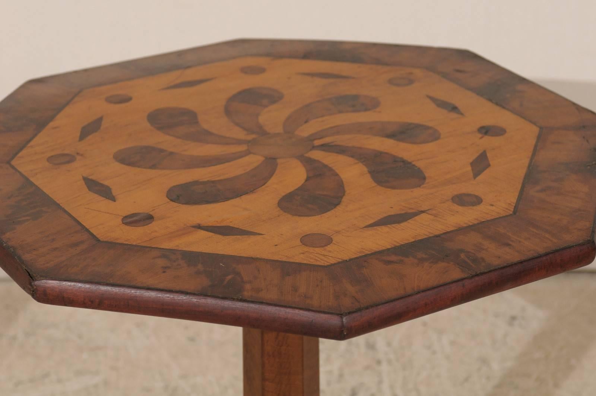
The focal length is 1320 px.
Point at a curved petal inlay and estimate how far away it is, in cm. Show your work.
Position in the image: (171, 158)
Opposite edges: (114, 157), (249, 154)
Size in the image = sqrt((249 - 114)^2 + (157 - 154)^2) = 135 px
Actual size ≈ 12.0 cm
Depth = focal length * actual size / size in the image = 1320 * 12.0 / 135 = 117.3 cm
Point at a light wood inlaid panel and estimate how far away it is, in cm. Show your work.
Position in the image: (281, 160)
Opposite edges: (16, 160), (531, 153)
Size in the image = sqrt((531 - 16)^2 + (160 - 153)^2) = 515 px
Actual size ≈ 45.5 cm
Depth = focal length * actual size / size in the image = 1320 * 45.5 / 515 = 116.6 cm
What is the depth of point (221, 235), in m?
1.030
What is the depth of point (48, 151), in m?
1.180
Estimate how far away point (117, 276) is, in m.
0.977
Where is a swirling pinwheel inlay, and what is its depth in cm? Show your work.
Position in the image: (281, 146)
Opposite edges: (114, 155), (438, 136)
Size in the image = sqrt((438 - 114)^2 + (155 - 136)^2) = 325 px
Actual size ≈ 29.1 cm
Depth = focal length * actual size / size in the image = 1320 * 29.1 / 325 = 118.2 cm
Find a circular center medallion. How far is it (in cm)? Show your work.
Position in the image: (280, 145)
Opposite edges: (249, 146), (311, 145)
Size in the image = sqrt((311 - 249)^2 + (146 - 145)^2) = 62 px
Actual size ≈ 5.7 cm
Depth = focal length * actual size / size in the image = 1320 * 5.7 / 62 = 121.4 cm
